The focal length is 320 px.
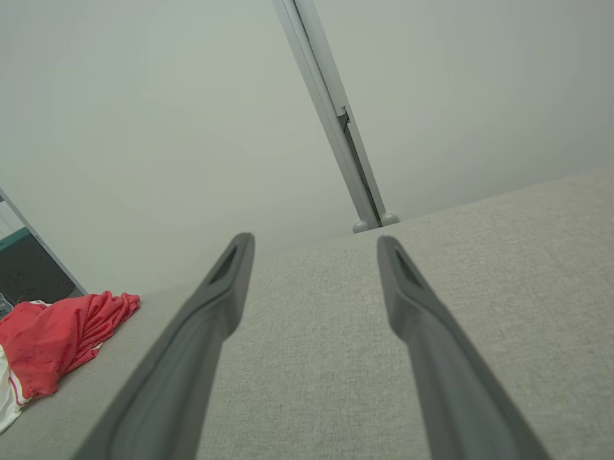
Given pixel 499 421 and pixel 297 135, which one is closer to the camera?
pixel 499 421

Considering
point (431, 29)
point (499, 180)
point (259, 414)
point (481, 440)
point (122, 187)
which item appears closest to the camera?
point (481, 440)

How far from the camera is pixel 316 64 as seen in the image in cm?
59.2

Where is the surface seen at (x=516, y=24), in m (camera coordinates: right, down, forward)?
(0.345, -0.340, 0.483)

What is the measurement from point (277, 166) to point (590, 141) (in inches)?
24.22

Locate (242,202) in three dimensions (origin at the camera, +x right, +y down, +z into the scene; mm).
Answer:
(-158, -67, 769)

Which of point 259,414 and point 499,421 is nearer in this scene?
point 499,421

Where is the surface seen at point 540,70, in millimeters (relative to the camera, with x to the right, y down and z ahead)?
(403, -276, 507)

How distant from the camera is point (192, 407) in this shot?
0.062 m

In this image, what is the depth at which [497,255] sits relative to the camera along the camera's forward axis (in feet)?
0.918

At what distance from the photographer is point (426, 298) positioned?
0.077m

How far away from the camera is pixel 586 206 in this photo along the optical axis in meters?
0.288

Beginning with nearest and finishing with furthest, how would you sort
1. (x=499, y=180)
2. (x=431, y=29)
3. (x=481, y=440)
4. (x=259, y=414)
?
(x=481, y=440) → (x=259, y=414) → (x=431, y=29) → (x=499, y=180)

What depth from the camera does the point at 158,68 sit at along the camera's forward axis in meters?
0.649

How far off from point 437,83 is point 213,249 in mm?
663

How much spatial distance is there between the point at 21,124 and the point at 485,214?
1.060m

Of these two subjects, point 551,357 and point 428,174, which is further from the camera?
point 428,174

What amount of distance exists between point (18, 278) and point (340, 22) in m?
2.204

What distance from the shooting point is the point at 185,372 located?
63 millimetres

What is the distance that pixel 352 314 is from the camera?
0.288m

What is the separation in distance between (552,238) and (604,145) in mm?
459

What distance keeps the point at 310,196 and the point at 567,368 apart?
591mm

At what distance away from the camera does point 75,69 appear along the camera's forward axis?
687 mm
